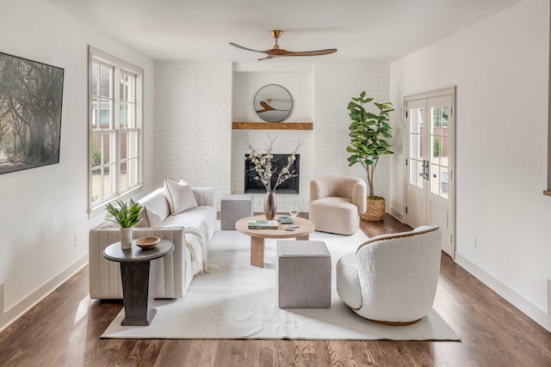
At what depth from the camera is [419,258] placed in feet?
9.46

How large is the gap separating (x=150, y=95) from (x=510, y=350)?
5959 mm

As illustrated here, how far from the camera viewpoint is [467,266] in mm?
4316

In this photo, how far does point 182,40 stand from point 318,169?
3103 millimetres

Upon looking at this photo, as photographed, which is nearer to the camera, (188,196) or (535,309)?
(535,309)

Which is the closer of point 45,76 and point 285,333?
point 285,333

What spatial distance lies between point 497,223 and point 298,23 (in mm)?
2713

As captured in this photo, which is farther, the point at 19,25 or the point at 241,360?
the point at 19,25

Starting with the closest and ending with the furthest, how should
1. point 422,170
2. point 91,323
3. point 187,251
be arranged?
1. point 91,323
2. point 187,251
3. point 422,170

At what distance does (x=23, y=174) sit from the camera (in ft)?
10.7

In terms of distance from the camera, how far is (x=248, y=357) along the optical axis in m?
2.58

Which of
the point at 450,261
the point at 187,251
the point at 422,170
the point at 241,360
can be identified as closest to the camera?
the point at 241,360

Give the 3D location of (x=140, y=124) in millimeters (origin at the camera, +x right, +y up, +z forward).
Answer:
(-2041, 900, 6395)

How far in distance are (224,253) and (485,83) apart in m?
3.17

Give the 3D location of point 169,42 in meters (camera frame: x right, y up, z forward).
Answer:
(-1.36, 1.81, 5.42)

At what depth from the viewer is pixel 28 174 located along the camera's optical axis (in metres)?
3.34

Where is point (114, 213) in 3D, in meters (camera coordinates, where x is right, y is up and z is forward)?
(-1.16, -0.22, 3.02)

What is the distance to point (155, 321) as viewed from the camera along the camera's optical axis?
3.03 meters

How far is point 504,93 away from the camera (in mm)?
3650

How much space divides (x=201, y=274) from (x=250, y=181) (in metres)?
3.60

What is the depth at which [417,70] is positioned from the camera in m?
5.81

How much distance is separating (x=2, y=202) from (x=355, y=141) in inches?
195

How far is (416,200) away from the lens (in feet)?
19.6
